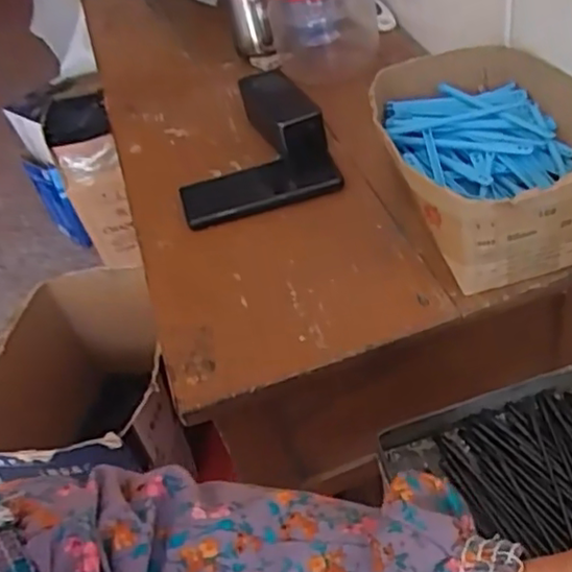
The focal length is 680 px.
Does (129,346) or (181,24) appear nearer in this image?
(129,346)

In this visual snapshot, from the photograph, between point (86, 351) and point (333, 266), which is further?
point (86, 351)

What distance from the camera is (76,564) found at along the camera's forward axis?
0.276m

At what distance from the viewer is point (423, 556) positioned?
0.266m

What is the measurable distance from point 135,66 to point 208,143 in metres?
0.285

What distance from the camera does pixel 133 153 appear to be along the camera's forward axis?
32.09 inches

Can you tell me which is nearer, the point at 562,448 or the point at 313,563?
the point at 313,563

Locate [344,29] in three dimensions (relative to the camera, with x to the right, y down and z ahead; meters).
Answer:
(0.086, -0.350, 0.950)

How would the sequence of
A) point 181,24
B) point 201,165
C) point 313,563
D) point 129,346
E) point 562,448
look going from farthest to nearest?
point 181,24 > point 129,346 > point 201,165 > point 562,448 > point 313,563

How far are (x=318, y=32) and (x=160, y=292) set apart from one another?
492 millimetres

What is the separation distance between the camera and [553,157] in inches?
24.31

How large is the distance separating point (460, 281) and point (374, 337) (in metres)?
0.087

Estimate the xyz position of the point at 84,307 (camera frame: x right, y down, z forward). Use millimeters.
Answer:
(-224, 27, 823)

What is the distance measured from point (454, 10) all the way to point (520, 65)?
0.367 meters

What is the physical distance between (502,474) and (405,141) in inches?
14.67

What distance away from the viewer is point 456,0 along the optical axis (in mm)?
967

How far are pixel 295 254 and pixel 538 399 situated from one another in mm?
298

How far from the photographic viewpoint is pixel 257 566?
0.282 metres

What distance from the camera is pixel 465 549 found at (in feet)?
0.894

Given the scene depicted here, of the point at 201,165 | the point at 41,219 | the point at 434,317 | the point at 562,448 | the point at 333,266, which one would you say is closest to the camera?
the point at 562,448

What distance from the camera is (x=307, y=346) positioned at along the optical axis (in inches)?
22.05

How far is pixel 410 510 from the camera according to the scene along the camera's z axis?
277mm

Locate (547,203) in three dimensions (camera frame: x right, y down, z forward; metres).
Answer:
(0.201, -0.064, 0.499)
